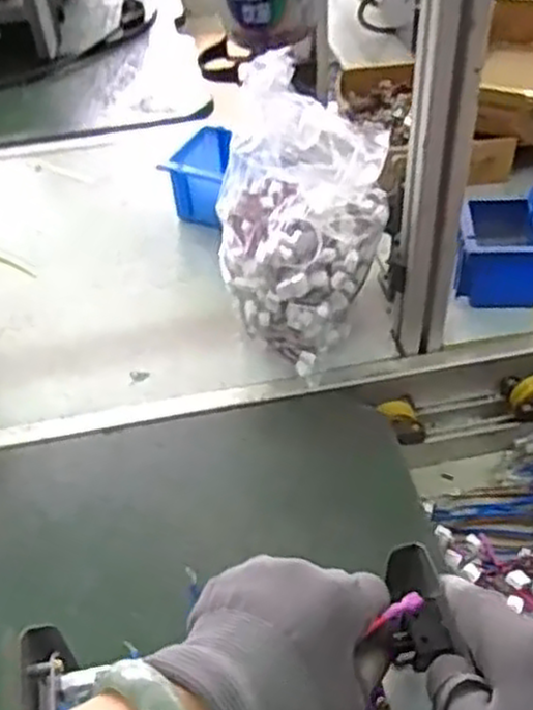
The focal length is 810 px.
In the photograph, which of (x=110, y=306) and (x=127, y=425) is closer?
(x=127, y=425)

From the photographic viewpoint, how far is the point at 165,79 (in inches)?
49.13

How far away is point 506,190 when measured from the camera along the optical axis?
102.2cm

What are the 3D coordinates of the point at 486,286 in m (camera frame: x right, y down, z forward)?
(0.220, -0.065, 0.819)

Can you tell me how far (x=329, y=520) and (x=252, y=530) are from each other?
0.215ft

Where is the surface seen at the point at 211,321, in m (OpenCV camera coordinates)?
(-0.057, -0.031, 0.859)

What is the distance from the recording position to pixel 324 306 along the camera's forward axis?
753 millimetres

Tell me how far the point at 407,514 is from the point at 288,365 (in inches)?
7.93

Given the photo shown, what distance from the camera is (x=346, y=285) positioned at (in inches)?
29.76

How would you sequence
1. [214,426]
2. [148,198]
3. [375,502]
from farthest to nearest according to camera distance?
[148,198]
[214,426]
[375,502]

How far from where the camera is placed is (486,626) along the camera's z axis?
33.0cm

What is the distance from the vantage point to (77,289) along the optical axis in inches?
35.24

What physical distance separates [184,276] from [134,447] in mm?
256

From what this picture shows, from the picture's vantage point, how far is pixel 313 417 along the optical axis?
2.440 ft

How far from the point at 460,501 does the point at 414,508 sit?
9.5 cm

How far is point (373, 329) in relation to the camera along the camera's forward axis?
2.703ft

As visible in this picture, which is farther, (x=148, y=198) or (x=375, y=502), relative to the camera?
(x=148, y=198)

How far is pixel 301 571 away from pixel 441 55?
417 millimetres

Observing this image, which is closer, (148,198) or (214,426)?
(214,426)

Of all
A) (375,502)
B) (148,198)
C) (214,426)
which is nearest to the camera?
(375,502)

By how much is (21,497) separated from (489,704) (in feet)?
1.601

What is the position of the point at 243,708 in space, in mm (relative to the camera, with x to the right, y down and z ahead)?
(-9, 138, 298)

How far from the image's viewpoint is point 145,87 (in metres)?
1.239
